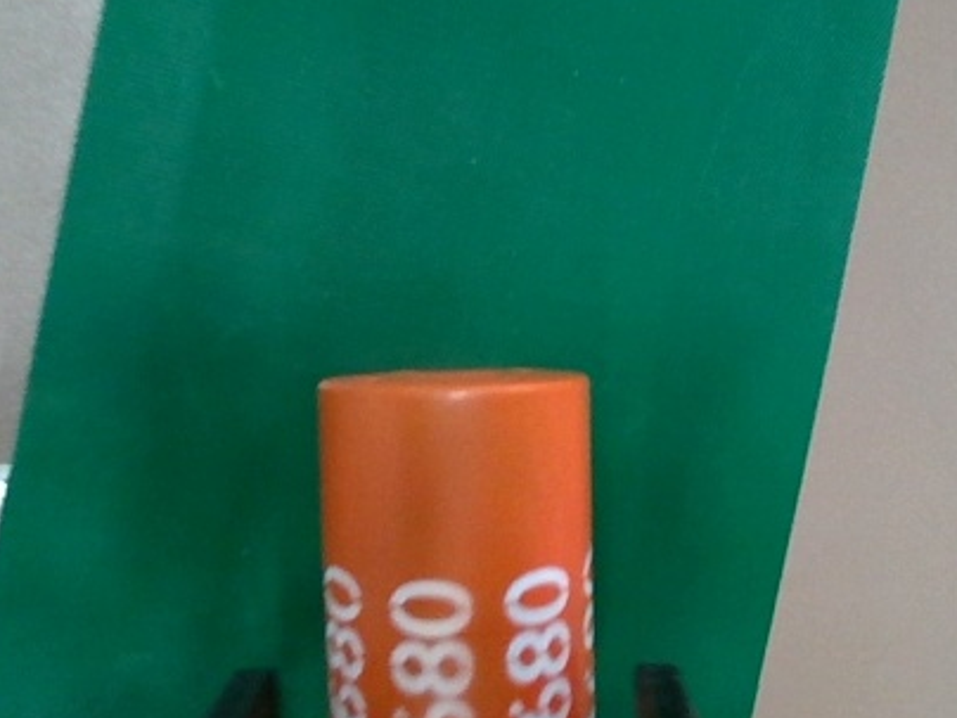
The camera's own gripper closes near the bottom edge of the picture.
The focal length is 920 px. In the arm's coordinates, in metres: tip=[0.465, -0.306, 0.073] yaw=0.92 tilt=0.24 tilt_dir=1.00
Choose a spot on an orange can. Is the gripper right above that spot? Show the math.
Orange can: pixel (460, 640)
Going straight down, the gripper lands at: (459, 710)
Gap right in the picture ≈ -0.006 m
Gap up in the picture ≈ 0.027 m
Picture right, in the arm's axes = (cos(yaw), sin(yaw)) = (cos(0.92), sin(0.92)) = (0.606, 0.796)
Picture up, in the arm's axes = (-sin(yaw), cos(yaw)) = (-0.796, 0.606)
Move = gap right * picture right + gap up * picture up = -0.006 * (0.606, 0.796) + 0.027 * (-0.796, 0.606) = (-0.025, 0.012) m
Goal = tip + move = (0.465, -0.306) + (-0.025, 0.012) = (0.440, -0.294) m
Length of the move = sqrt((-0.025)^2 + 0.012^2) = 0.028 m
Lined up (within 0.02 m)? 0.028 >= 0.02, so no
